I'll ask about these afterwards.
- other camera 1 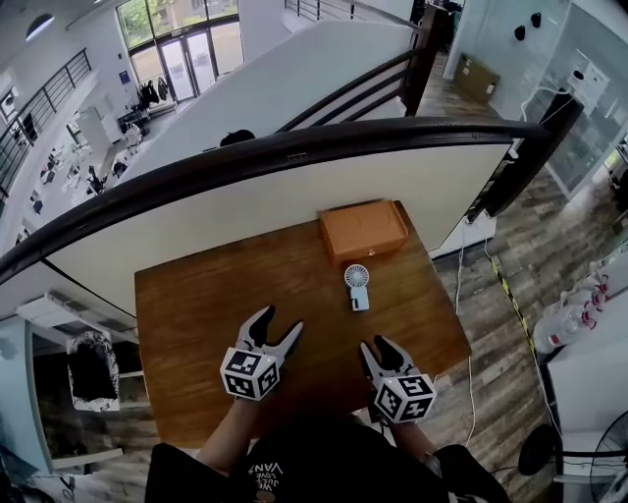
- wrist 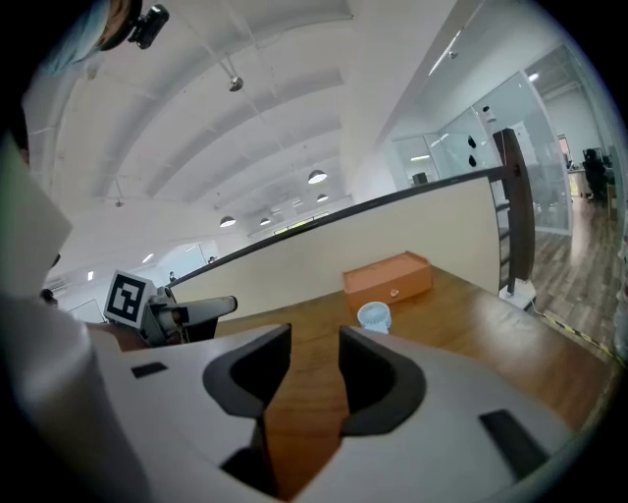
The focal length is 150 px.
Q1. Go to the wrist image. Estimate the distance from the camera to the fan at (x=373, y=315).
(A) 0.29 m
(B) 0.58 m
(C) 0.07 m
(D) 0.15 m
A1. (A) 0.29 m

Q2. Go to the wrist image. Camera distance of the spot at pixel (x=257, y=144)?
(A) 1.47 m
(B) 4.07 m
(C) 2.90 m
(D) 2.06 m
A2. (C) 2.90 m

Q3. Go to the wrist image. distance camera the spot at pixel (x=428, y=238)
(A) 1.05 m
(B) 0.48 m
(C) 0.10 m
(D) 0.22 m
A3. (B) 0.48 m

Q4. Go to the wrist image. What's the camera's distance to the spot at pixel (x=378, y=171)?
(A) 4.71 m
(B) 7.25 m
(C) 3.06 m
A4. (C) 3.06 m

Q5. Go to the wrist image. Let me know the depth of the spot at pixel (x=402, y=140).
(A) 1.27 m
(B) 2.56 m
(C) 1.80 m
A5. (B) 2.56 m

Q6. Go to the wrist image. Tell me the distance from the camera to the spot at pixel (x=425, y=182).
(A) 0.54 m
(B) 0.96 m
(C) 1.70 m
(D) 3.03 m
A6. (C) 1.70 m

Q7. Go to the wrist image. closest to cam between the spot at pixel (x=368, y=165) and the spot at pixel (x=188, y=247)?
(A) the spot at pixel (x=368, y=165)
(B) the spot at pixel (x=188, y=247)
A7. (A) the spot at pixel (x=368, y=165)

